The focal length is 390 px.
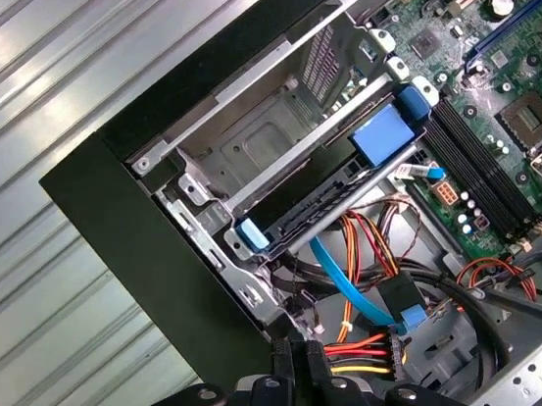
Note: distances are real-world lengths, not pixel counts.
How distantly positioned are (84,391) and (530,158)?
445 mm

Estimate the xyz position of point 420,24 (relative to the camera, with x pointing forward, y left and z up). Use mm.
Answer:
(336, -131, 156)

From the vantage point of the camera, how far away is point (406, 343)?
0.285 m

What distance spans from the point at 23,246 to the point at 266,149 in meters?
0.234

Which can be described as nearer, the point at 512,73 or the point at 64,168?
the point at 64,168

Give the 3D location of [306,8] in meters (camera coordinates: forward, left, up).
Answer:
(0.179, -0.016, 0.090)

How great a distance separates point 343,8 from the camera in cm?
18.6

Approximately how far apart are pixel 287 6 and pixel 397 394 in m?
0.163

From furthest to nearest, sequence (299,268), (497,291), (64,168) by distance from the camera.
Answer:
(497,291) > (299,268) > (64,168)

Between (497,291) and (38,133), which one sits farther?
(38,133)

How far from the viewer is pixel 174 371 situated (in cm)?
34.5

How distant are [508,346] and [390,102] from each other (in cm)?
18.3

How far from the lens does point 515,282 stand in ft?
0.968

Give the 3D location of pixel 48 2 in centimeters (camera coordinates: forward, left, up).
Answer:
(34.9, 20.0, 18.0)

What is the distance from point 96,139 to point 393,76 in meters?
0.147

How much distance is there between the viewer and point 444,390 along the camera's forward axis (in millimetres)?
324

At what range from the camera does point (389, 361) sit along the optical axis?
6.98 inches

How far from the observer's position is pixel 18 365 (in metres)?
0.343

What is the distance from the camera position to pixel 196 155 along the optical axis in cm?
32.8

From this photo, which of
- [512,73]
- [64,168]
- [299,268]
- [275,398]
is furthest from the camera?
[512,73]

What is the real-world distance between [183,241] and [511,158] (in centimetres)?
30.3

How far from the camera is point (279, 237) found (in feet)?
0.646

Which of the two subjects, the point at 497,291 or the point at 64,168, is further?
the point at 497,291
